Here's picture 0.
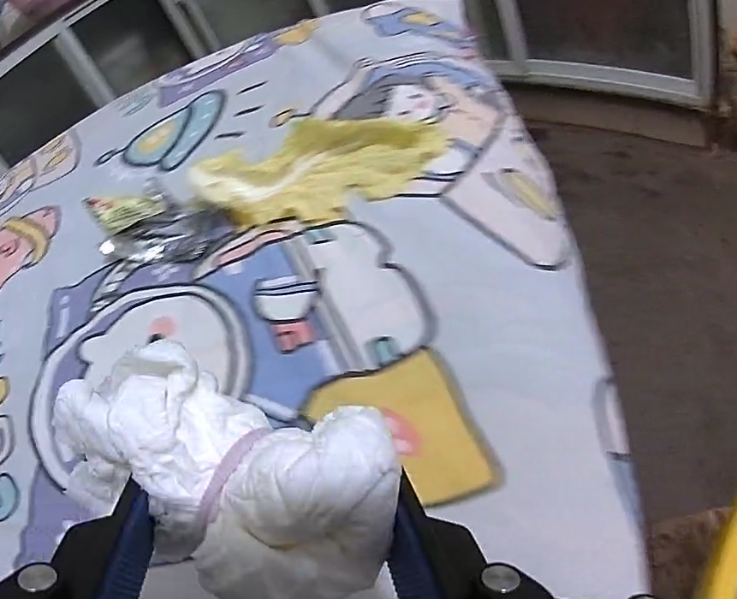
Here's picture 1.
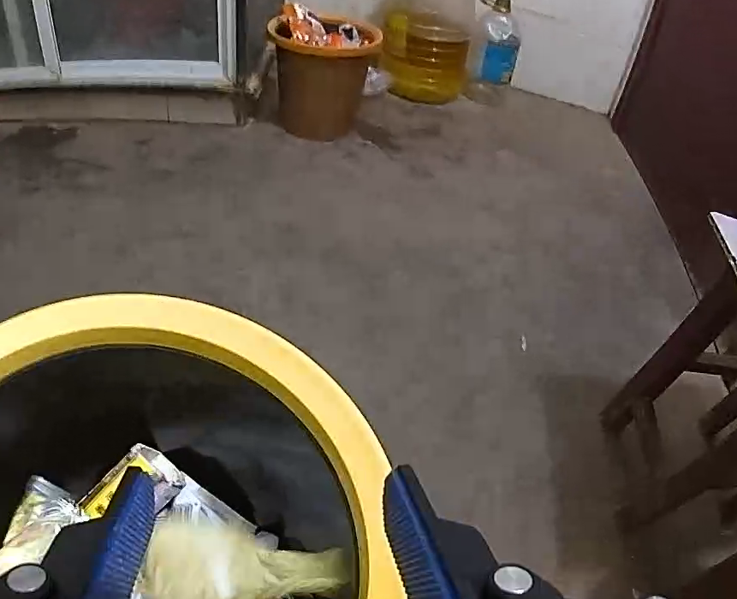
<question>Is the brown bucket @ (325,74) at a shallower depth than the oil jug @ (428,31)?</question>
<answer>Yes.</answer>
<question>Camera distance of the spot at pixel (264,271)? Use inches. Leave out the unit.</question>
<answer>37.1</answer>
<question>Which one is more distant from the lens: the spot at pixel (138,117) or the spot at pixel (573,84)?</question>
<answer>spot at pixel (573,84)</answer>
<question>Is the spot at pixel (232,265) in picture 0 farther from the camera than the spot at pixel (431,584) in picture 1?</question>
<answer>Yes.</answer>
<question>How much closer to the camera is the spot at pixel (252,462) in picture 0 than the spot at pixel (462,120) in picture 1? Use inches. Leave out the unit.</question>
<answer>53.2</answer>
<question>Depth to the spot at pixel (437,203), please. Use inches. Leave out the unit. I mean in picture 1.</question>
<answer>45.9</answer>
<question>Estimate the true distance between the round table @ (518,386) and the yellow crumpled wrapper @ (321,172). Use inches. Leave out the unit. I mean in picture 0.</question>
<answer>8.2</answer>
